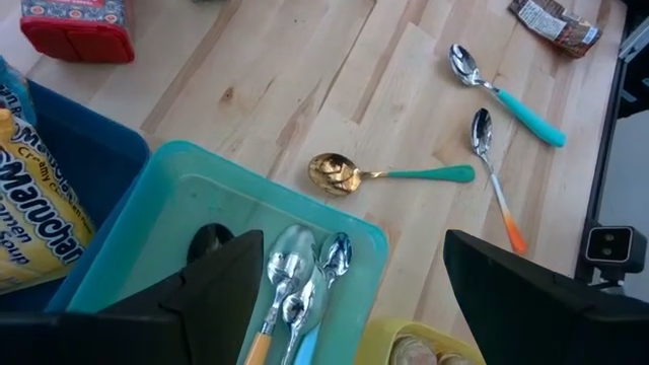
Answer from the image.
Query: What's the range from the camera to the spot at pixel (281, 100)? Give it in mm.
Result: 324 millimeters.
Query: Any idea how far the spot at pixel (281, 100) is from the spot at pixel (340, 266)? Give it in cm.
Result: 16.9 centimeters.
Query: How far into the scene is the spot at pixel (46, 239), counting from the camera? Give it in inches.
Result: 8.1 inches.
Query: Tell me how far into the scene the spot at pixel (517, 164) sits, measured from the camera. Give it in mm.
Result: 398 millimeters.
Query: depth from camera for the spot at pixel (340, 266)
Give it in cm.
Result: 29.5 centimeters.
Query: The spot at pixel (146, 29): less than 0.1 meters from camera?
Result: No.
